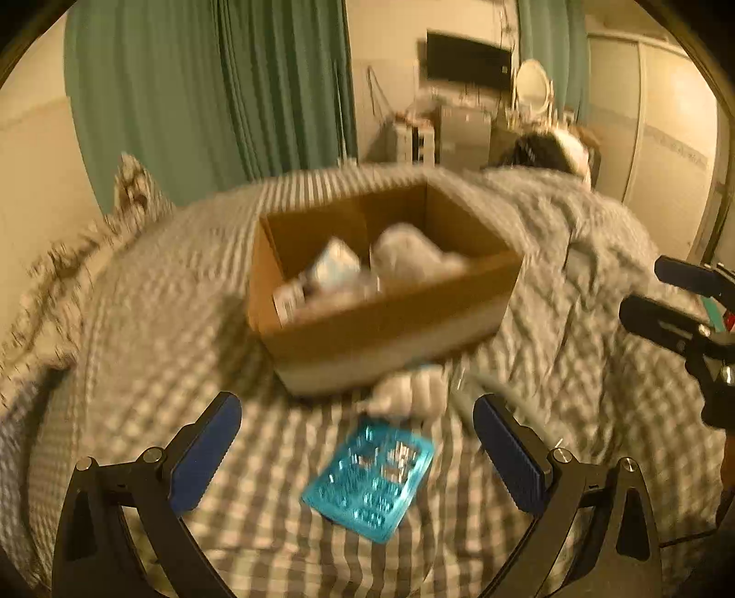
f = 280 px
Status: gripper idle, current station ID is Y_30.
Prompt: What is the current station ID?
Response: Y_30

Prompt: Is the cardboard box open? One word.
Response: Yes

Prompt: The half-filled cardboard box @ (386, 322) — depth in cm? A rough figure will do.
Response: 20

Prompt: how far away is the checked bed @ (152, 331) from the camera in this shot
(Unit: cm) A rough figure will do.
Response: 23

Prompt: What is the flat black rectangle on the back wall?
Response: A wall-mounted screen

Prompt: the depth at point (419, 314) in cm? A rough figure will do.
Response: 20

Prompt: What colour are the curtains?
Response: The curtains are green.

